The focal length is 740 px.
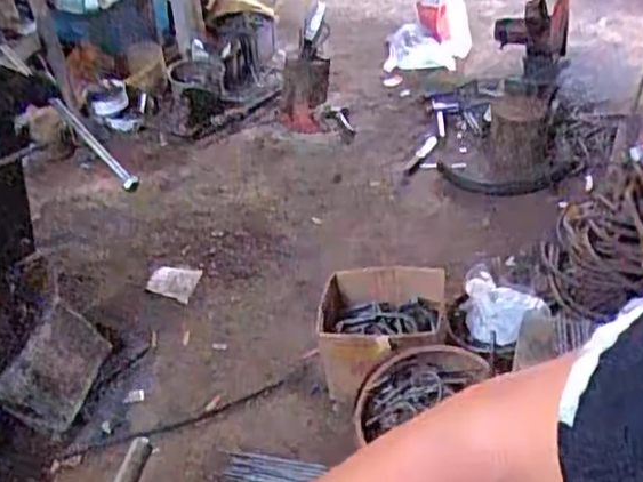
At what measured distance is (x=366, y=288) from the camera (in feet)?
5.840

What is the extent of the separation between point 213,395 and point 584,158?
1662 mm

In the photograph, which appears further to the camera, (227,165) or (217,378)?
(227,165)

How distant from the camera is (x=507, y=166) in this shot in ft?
8.431

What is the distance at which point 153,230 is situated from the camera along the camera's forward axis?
253.1 cm

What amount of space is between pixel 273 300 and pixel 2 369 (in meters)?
0.692

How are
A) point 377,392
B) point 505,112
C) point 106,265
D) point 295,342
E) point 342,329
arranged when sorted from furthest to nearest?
point 505,112 > point 106,265 > point 295,342 > point 342,329 > point 377,392

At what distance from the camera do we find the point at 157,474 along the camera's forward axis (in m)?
1.575

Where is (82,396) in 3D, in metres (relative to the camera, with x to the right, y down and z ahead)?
(-0.583, 0.381, 1.799)

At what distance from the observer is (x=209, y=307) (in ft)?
7.195

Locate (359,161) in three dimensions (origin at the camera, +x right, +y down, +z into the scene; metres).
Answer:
(0.139, -0.293, 2.731)

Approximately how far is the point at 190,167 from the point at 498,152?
1157mm

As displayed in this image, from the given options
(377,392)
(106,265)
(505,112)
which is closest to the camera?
(377,392)

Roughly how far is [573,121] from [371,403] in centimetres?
169.2

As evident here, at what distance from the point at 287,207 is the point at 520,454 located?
7.469 feet

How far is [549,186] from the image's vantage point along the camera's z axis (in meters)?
2.574

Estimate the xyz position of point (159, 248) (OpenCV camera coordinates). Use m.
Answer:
(-0.535, 0.025, 2.429)

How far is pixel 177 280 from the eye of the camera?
231.3 centimetres

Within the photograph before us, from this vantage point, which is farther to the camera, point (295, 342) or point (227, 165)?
point (227, 165)

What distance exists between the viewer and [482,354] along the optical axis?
1661 millimetres

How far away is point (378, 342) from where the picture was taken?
1.706 m

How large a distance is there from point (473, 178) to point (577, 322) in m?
1.134

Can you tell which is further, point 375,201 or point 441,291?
point 375,201
